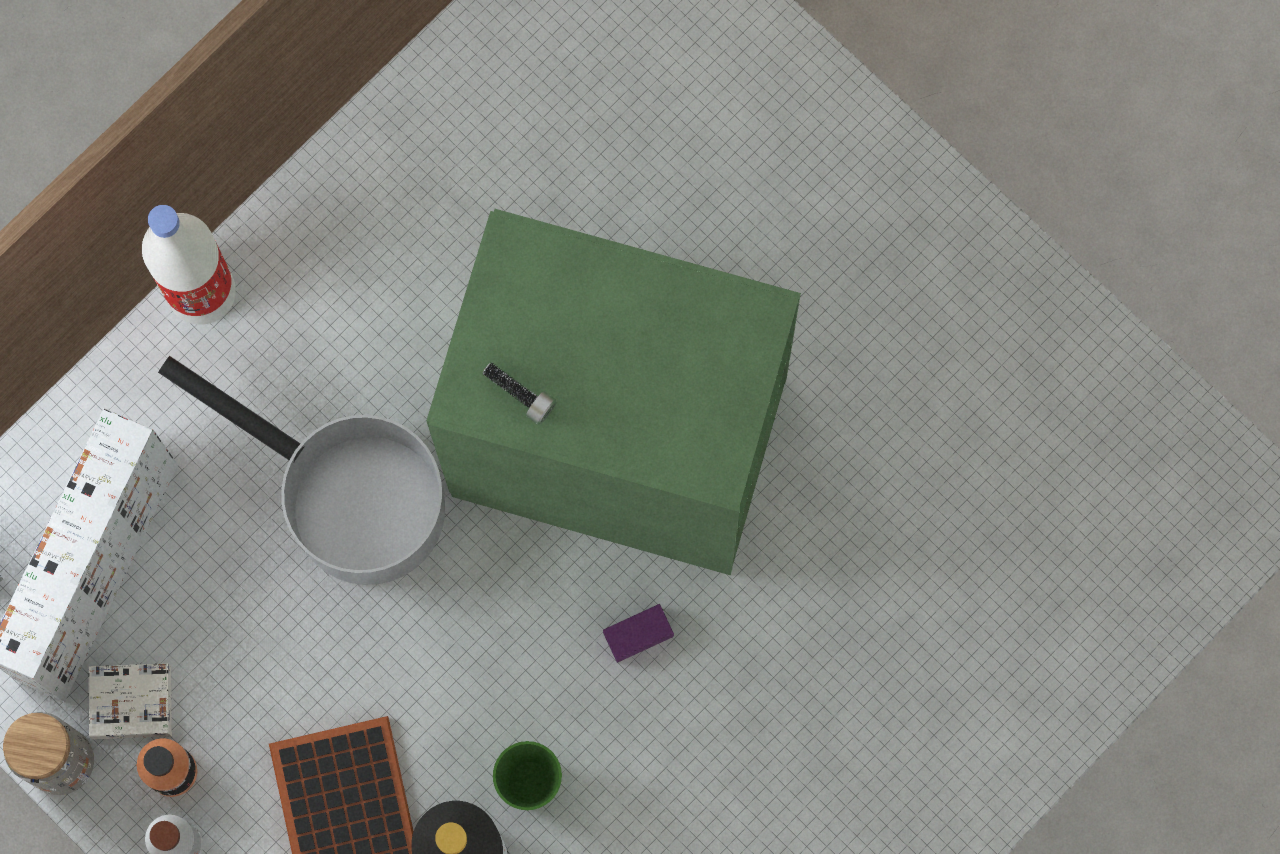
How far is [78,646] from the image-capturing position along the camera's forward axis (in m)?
3.661

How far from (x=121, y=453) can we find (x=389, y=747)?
1.402ft

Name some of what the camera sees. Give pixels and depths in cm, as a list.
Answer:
- jar [48, 753]: 354.5 cm
- block [638, 633]: 369.3 cm

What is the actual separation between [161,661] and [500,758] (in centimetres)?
39.3

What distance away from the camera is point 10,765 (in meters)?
3.544

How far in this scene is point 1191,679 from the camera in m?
4.321

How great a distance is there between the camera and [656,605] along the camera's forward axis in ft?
12.137

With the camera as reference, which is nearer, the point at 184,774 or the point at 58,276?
the point at 184,774

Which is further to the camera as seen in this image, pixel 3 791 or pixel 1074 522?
pixel 3 791

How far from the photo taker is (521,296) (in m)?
3.403

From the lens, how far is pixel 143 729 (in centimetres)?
367.7

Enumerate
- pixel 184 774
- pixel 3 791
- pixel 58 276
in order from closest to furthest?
pixel 184 774 → pixel 58 276 → pixel 3 791

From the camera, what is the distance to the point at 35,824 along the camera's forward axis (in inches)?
169.02

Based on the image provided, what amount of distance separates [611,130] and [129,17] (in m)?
0.943

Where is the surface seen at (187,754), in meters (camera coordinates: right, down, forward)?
(-0.475, 0.343, 3.634)

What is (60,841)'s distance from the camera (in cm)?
428.9

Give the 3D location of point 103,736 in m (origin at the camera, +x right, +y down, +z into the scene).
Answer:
(-0.570, 0.329, 3.680)

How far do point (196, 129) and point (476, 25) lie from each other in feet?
1.093
